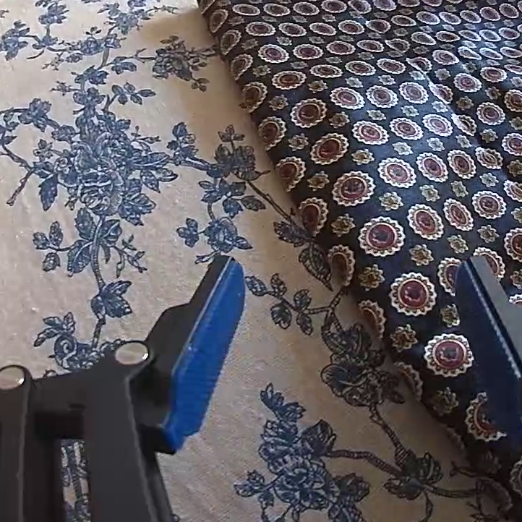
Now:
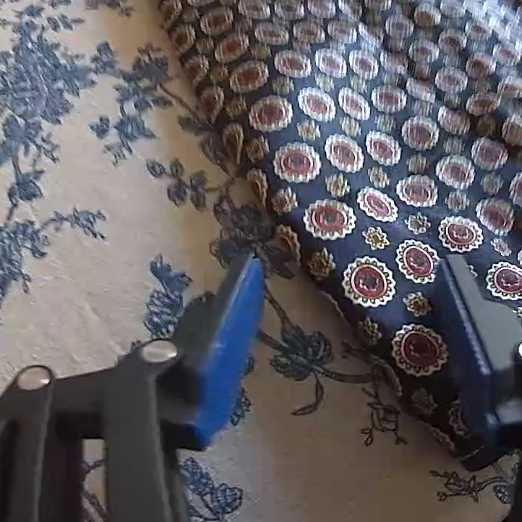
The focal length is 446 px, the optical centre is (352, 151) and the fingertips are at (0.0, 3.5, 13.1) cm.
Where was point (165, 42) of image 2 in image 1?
[248, 127]
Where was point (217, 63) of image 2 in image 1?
[314, 165]
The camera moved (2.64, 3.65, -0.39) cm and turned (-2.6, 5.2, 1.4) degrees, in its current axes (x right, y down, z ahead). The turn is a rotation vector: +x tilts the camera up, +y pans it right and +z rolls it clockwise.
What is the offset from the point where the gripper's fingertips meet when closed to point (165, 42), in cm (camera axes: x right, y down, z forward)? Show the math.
In image 1: (248, 127)
Lens distortion: too large to triangulate
Estimated depth ~ 21.3 cm
Right of the camera ~ -9.8 cm
Down from the camera ~ -5.7 cm
Offset = (right, down, depth) - fingertips = (-9.8, -5.7, 21.3) - (0.0, 3.5, 13.1) = (-9.8, -9.2, 8.2) cm
Between the fingers? no
